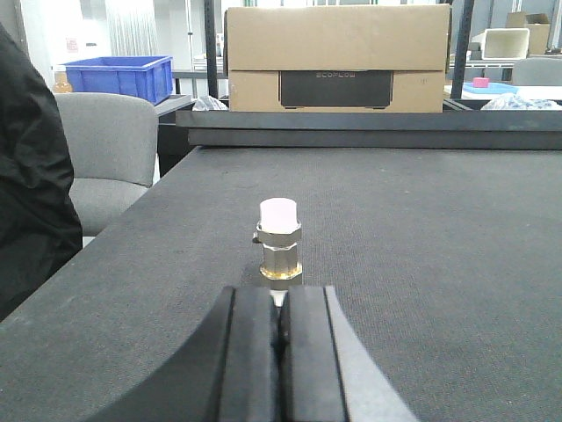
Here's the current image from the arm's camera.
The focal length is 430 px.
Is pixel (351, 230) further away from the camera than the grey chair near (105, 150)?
no

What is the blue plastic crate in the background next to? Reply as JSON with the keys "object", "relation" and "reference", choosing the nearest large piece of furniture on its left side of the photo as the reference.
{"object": "blue crate", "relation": "next to", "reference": "grey chair"}

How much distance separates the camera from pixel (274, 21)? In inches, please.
34.8 inches

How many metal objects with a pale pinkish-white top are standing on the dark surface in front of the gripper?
There is one.

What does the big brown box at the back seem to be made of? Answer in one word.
Cardboard

